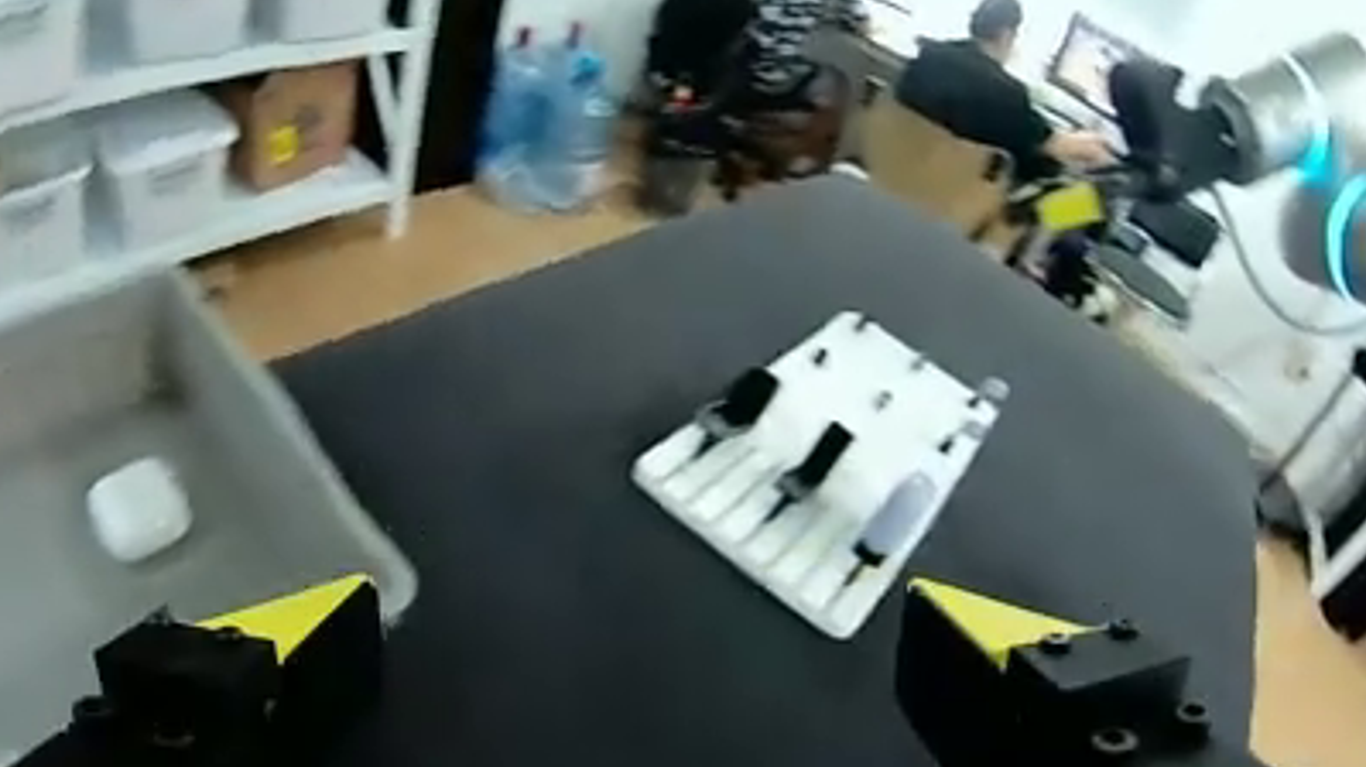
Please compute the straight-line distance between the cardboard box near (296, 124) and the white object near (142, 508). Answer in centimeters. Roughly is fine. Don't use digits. one hundred fifty-five centimetres
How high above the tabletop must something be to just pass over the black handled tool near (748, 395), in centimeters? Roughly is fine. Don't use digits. four centimetres
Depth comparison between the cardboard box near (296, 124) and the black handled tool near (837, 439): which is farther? the cardboard box
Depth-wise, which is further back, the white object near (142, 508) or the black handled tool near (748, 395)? the black handled tool
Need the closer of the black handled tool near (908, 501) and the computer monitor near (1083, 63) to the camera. the black handled tool
